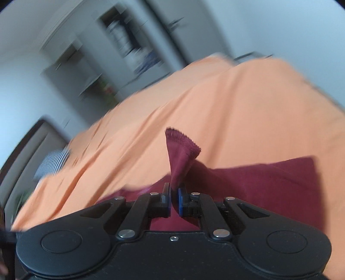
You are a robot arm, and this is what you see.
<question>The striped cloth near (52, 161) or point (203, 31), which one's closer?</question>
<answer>the striped cloth near (52, 161)</answer>
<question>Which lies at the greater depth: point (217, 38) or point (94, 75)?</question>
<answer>point (94, 75)</answer>
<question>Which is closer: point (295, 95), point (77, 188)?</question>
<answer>point (295, 95)</answer>
